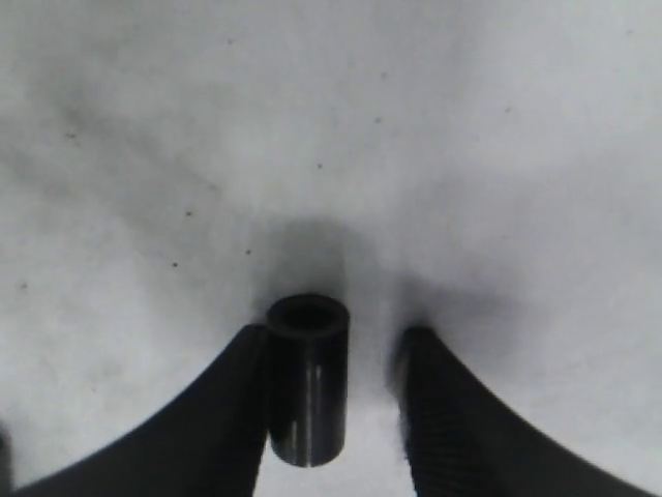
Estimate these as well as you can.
Width-wise, the sleeve comes in at 0.015 meters.
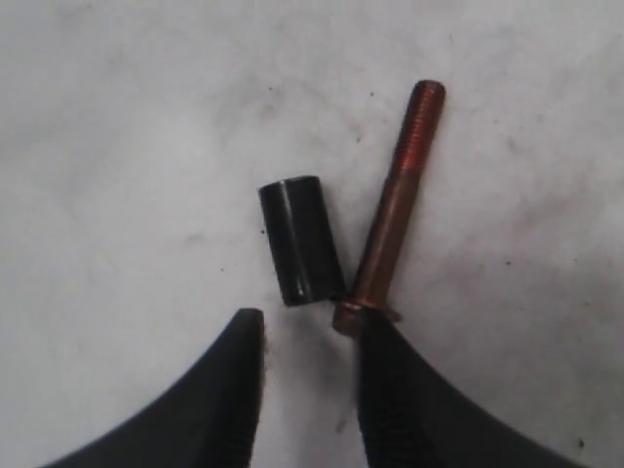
Width-wise, the loose sleeve comes in at 0.017 meters.
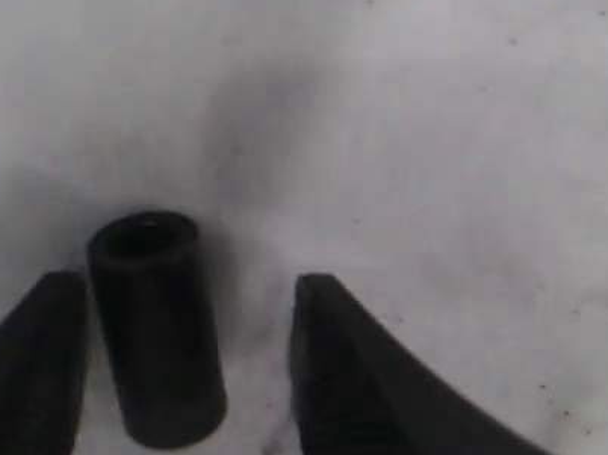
Width-wise, the black sleeve comes in at 0.018 meters.
